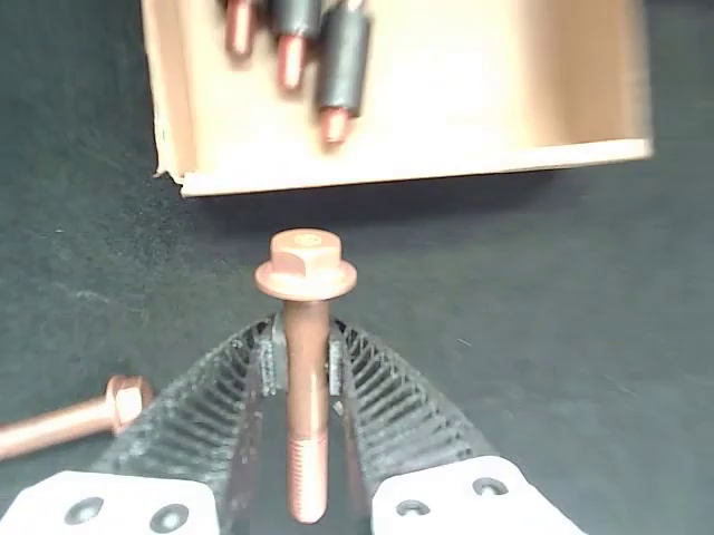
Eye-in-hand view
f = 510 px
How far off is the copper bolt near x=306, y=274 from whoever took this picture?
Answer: 4.4 in from the camera.
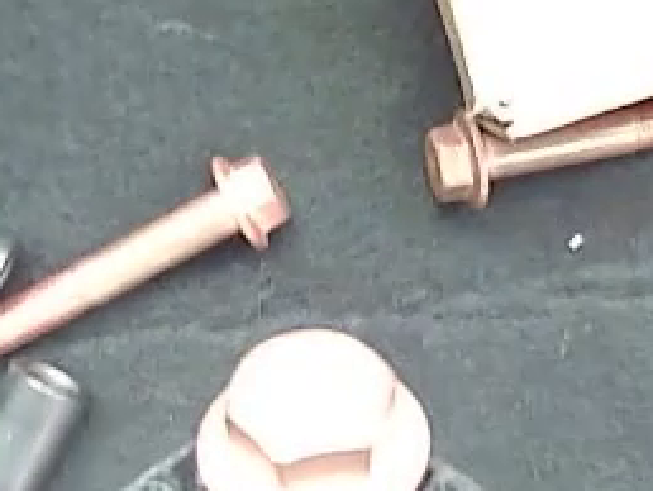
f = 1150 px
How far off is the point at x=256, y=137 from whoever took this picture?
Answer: 9.0 in from the camera.
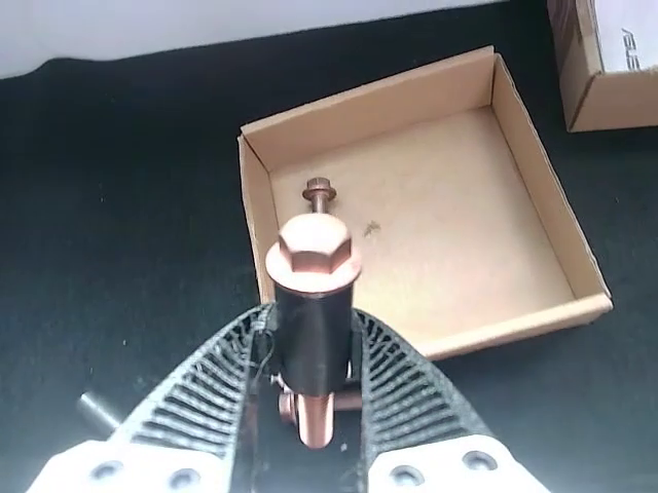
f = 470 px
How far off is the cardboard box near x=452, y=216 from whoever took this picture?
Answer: 10.6 in from the camera.
